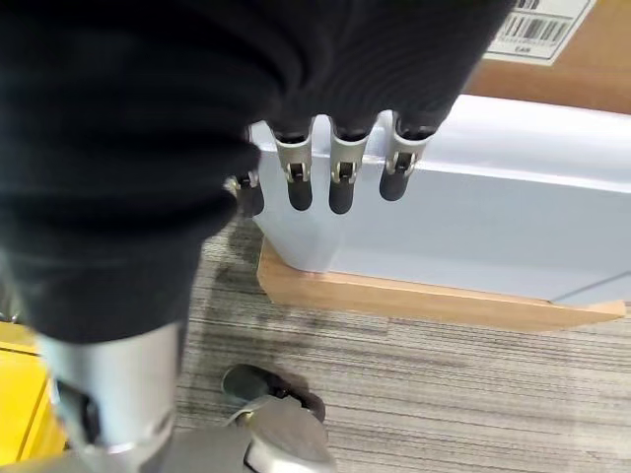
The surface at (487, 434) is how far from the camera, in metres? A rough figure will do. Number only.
0.54

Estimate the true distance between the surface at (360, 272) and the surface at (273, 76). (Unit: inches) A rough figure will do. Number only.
15

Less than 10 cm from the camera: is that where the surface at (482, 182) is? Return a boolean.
False

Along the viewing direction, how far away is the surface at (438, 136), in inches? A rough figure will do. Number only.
6

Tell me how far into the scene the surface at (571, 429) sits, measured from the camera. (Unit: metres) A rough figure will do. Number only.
0.54

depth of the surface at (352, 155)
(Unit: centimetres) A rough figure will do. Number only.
15

